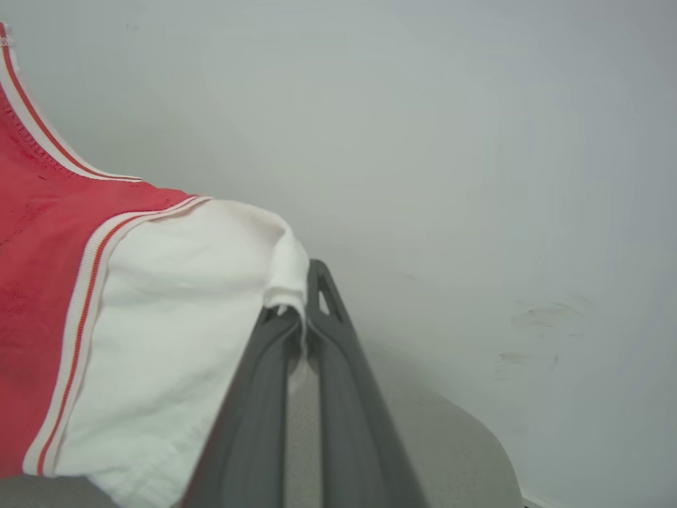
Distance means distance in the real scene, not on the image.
[INFO] the spot at (456, 188) to the spot at (207, 170) straight line: 15.2 inches
[INFO] 3D distance between the spot at (87, 20) and the spot at (309, 230): 19.0 inches
[INFO] the spot at (309, 230) distance to camera: 22.2 inches
[INFO] the spot at (615, 332)–the spot at (33, 39) distance: 40.9 inches
[INFO] distance camera to the spot at (456, 188): 19.1 inches
